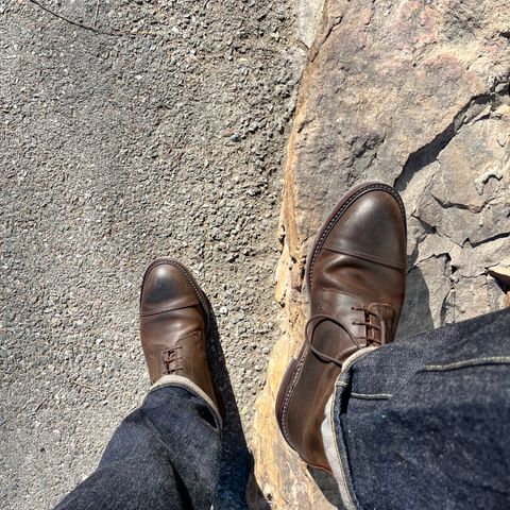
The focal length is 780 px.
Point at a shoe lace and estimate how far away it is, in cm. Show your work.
Location: (346, 329)
Opposite edges: (306, 338), (379, 328)
Span in the image = sqrt((379 - 306)^2 + (338 - 328)^2) = 74 px
True span ≈ 8.5 cm
Distance = focal length * true span / span in the image = 780 * 8.5 / 74 = 89.6 cm
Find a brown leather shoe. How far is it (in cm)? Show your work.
Location: (344, 306)
Opposite edges: (295, 451), (385, 185)
Span in the image = sqrt((385 - 295)^2 + (451 - 185)^2) = 281 px
True span ≈ 32.0 cm
Distance = focal length * true span / span in the image = 780 * 32.0 / 281 = 88.8 cm
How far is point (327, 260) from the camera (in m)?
0.906
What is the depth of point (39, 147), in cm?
101.2
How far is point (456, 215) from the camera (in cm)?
86.8
